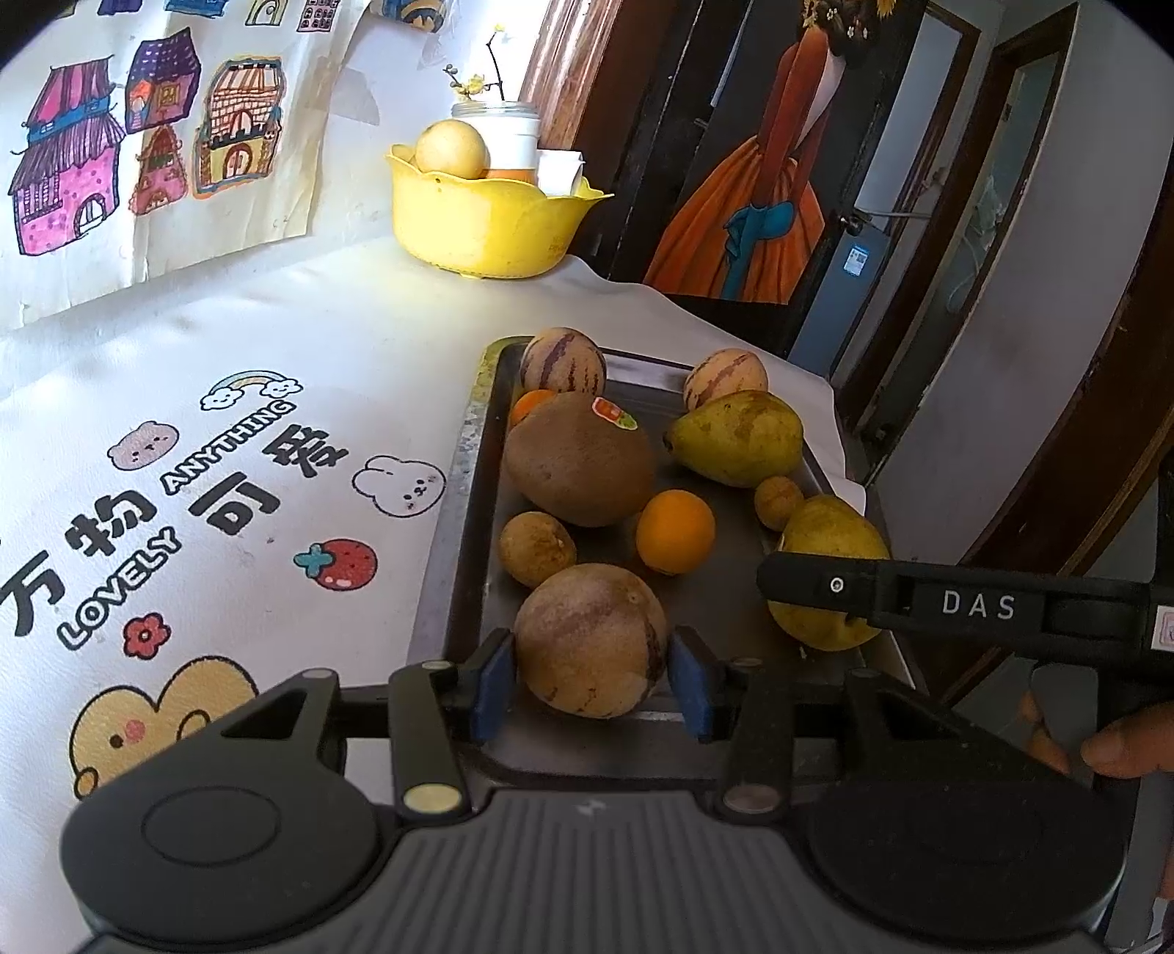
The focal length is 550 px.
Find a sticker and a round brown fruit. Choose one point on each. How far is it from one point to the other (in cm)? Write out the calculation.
Sticker: pixel (601, 405), depth ~ 22.2 cm
Round brown fruit: pixel (560, 359), depth ~ 28.4 cm
Offset in the image plane ~ 4.3 cm
Depth offset = 28.4 - 22.2 = 6.2 cm
Straight-line distance = sqrt(offset in the image plane**2 + depth offset**2) = sqrt(4.3**2 + 6.2**2) = 7.5 cm
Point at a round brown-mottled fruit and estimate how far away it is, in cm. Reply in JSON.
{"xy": [593, 630], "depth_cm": 13.6}
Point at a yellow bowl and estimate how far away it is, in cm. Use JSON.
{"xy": [470, 227], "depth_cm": 38.9}
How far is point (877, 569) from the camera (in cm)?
13.4
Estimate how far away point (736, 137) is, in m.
0.741
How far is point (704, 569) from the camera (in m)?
0.238
